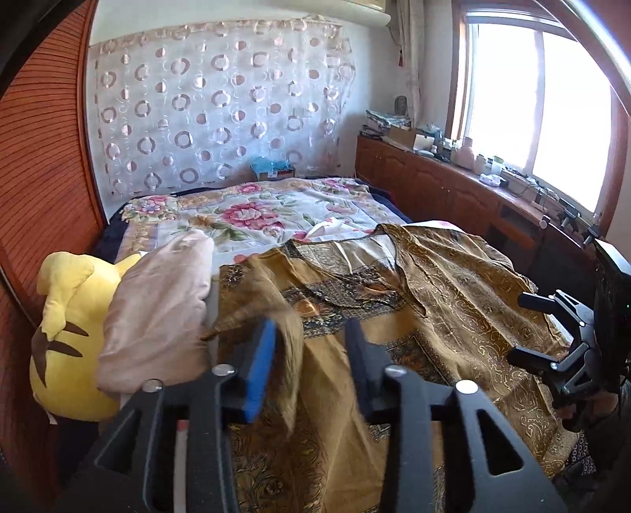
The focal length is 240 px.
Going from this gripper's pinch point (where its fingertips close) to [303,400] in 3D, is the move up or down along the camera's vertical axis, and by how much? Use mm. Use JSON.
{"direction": "down", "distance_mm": 82}

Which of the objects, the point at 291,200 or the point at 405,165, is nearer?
the point at 291,200

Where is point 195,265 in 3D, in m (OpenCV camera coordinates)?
(-0.152, 0.001, 0.299)

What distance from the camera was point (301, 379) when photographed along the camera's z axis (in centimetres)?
20.6

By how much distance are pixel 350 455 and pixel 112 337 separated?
0.906 ft

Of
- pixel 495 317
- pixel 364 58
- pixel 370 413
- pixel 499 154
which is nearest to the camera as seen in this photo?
pixel 370 413

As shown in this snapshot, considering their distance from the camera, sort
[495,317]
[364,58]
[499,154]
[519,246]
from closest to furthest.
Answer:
[495,317] < [519,246] < [499,154] < [364,58]

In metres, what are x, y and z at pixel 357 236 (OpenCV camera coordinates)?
(0.087, -0.051, 0.436)

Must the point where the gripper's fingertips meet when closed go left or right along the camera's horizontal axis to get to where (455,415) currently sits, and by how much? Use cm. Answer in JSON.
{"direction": "right", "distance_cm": 4.4}

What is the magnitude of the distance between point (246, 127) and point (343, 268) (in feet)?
5.897

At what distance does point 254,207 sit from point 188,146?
3.442 feet

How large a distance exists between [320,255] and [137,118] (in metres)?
1.907

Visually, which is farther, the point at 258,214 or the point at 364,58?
the point at 364,58

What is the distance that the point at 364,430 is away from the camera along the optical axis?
173 millimetres

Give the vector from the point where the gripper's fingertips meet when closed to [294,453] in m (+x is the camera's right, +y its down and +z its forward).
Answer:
(-0.011, 0.112, 0.018)

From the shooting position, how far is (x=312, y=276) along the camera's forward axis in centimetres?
34.1

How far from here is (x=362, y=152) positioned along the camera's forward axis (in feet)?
6.733

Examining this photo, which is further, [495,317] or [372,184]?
[372,184]

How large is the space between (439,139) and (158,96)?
218.1cm

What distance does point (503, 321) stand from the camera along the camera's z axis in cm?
26.9

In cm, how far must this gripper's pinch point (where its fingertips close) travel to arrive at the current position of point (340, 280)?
20.8

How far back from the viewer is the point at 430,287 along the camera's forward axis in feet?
1.074

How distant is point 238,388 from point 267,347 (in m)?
0.025

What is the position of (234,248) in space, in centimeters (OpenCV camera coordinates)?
(-26.8, -6.0, 83.8)

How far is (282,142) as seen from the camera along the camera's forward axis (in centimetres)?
185.1

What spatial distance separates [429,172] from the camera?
1.432 meters

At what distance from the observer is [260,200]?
1182 millimetres
